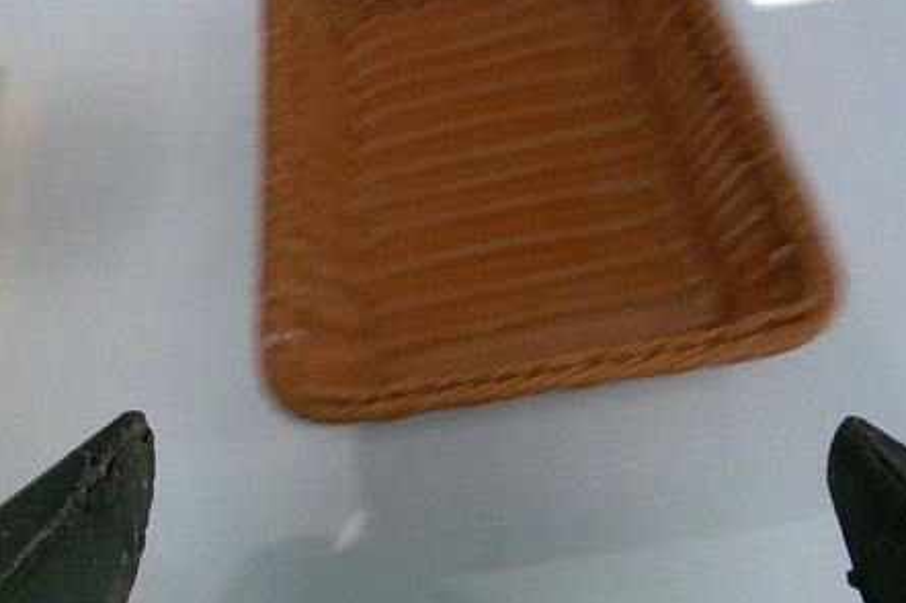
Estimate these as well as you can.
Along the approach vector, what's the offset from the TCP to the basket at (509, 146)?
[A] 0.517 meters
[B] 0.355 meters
B
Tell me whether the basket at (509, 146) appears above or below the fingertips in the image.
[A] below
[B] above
B
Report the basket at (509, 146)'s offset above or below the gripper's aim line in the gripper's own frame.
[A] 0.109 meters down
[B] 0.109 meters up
A
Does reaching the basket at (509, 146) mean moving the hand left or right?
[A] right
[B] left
A
